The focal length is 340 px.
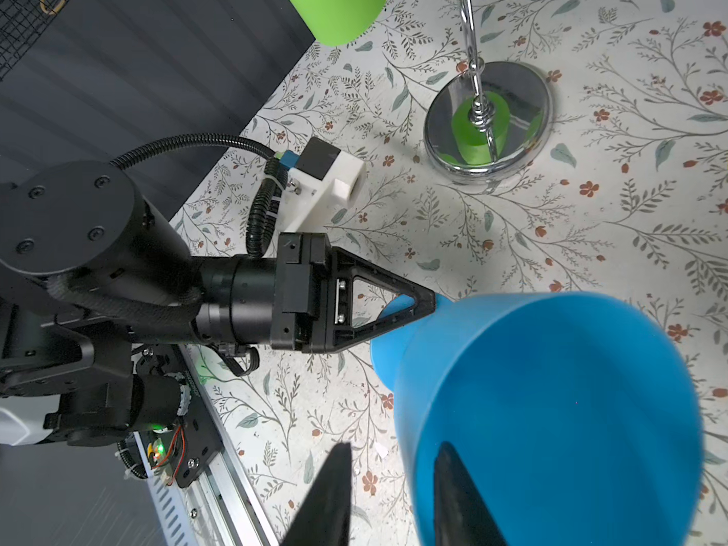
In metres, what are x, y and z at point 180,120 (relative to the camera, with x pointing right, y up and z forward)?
(-0.298, 0.237, 0.590)

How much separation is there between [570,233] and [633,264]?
0.06 meters

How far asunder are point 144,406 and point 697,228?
1.958 ft

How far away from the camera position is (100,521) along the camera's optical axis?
49.7 cm

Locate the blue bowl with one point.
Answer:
(557, 417)

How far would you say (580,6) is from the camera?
0.38 metres

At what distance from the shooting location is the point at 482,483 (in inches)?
5.33

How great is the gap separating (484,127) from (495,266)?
5.83 inches

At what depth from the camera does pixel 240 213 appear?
1.808 feet

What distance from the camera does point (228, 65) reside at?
0.58 meters

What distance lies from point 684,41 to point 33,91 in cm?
76.8

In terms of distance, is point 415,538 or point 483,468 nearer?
point 483,468

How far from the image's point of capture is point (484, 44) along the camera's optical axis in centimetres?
43.1

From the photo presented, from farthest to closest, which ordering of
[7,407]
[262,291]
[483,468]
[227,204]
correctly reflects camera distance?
[227,204]
[7,407]
[262,291]
[483,468]

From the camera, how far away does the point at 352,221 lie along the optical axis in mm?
450

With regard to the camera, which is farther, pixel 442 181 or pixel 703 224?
pixel 442 181

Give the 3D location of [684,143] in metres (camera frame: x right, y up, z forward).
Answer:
(0.303, 0.114, 0.297)

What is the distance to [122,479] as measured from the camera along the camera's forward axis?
19.75 inches
